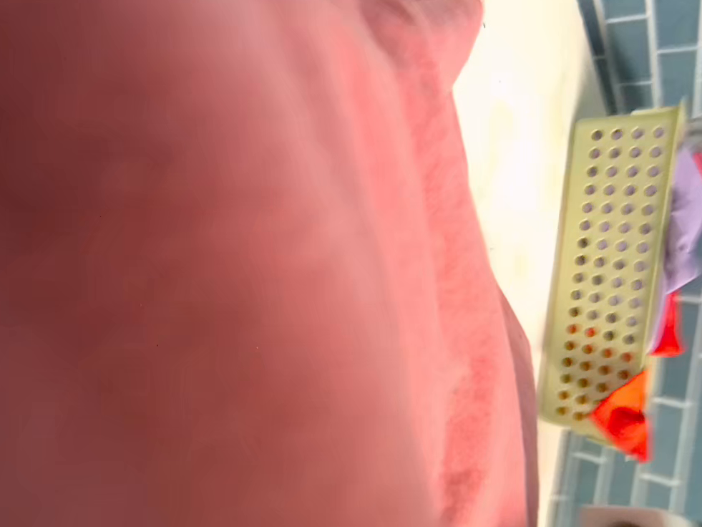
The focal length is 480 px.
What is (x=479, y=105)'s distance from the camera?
252 millimetres

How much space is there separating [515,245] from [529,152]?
60 mm

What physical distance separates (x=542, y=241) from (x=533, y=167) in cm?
7.1

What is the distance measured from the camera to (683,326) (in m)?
0.588

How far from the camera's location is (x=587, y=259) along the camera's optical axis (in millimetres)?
415

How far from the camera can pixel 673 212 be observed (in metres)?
0.396

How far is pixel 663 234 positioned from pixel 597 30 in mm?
224

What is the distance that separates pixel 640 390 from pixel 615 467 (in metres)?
0.280

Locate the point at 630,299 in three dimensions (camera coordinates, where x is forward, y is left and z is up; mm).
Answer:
(393, -233, -29)

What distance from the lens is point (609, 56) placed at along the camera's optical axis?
0.530 meters

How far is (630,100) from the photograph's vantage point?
60.8 cm

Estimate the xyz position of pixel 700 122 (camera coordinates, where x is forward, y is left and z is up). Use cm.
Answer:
(61.2, -44.8, 16.7)

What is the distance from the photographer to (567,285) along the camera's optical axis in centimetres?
42.4

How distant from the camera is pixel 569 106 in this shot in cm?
39.8

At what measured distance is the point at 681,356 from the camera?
0.585 meters

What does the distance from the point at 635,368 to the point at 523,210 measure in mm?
170

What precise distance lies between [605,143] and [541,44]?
141 mm

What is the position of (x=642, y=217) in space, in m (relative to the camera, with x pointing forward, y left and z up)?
(0.393, -0.242, 0.034)
